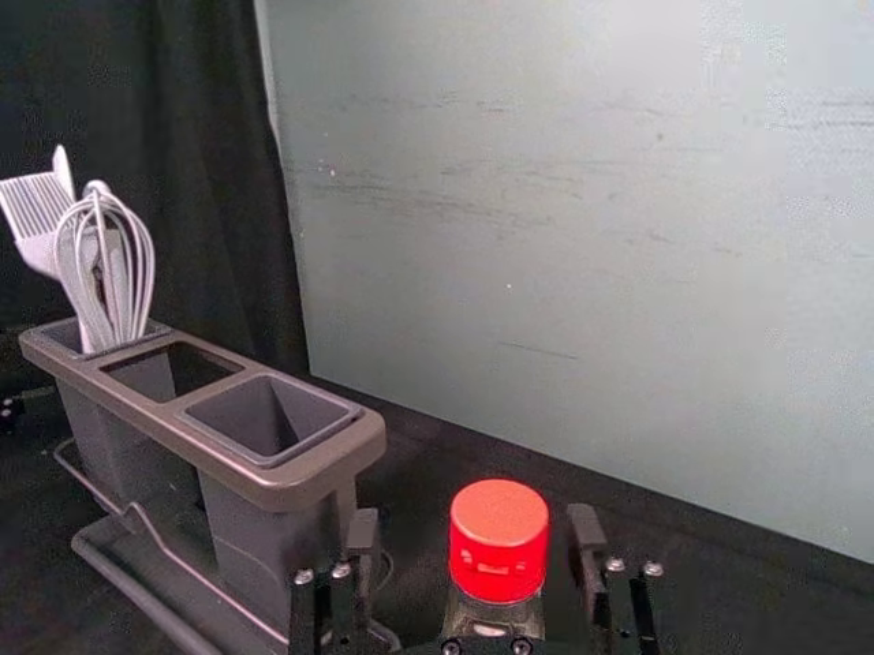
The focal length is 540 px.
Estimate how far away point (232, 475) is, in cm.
19.4
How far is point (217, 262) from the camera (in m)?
0.937
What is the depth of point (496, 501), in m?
0.160
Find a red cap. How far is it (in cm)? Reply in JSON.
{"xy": [499, 526], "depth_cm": 15.1}
